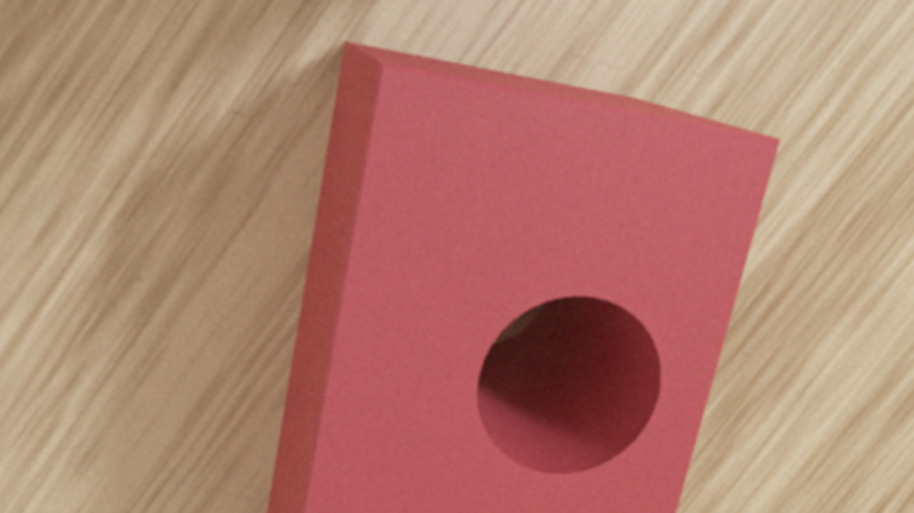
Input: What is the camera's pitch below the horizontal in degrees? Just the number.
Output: 72
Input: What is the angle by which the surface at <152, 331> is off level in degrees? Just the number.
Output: 0
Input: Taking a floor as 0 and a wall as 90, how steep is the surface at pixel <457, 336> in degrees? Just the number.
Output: 0
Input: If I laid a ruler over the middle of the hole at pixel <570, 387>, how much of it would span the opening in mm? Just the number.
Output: 29
